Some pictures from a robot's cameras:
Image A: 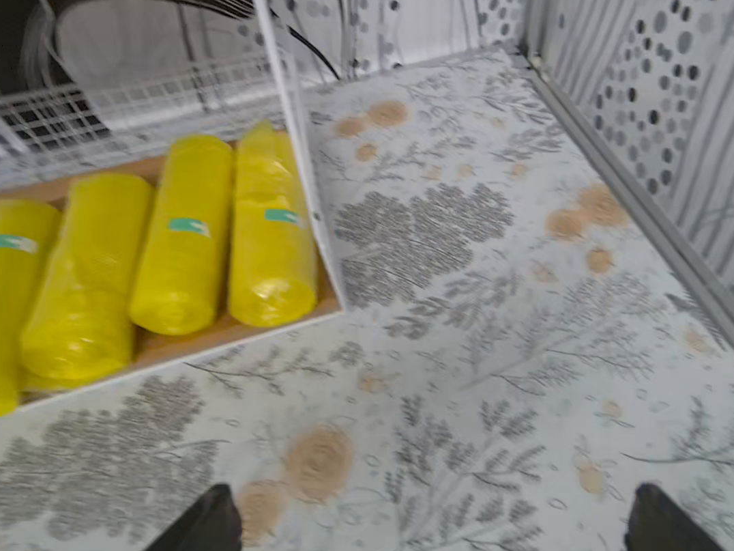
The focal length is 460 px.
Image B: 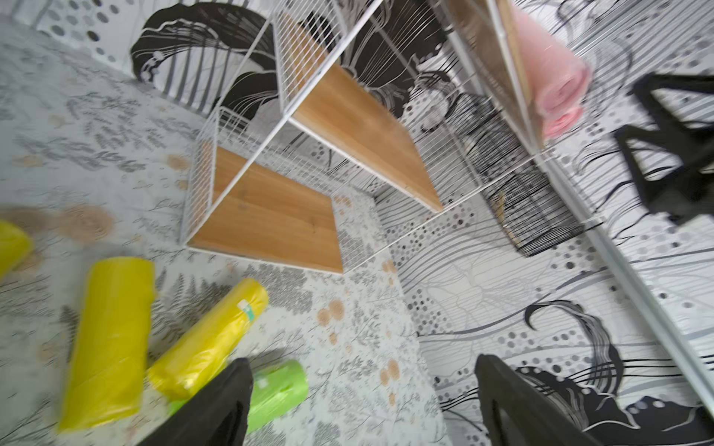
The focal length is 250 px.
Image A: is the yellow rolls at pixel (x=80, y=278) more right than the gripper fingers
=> No.
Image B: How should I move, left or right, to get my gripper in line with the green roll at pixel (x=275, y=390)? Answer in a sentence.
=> In the photo, the green roll at pixel (x=275, y=390) is found to the left of the gripper.
